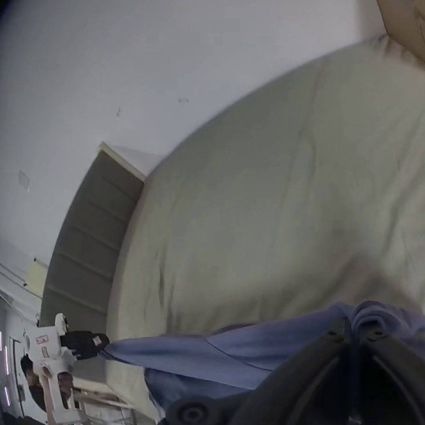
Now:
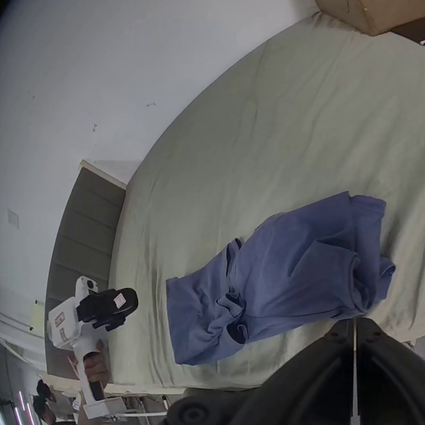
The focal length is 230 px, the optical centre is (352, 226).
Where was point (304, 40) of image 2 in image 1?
[375, 71]
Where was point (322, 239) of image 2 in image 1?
hidden
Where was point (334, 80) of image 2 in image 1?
[421, 146]
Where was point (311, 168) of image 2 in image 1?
[393, 271]
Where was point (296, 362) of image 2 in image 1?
on the gripper
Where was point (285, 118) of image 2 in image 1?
[359, 182]
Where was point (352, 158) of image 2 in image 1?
out of view
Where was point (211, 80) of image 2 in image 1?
[258, 87]
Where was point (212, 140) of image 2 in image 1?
[257, 172]
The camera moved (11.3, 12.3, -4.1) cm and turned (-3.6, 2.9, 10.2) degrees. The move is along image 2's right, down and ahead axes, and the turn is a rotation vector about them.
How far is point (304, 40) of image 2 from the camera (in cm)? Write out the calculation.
Match in image 1: (375, 71)
Lens distortion: too large to triangulate
Estimated depth ≈ 59.8 cm
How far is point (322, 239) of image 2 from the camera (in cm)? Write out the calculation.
Match in image 1: hidden, so can't triangulate
Estimated depth ≈ 23.7 cm
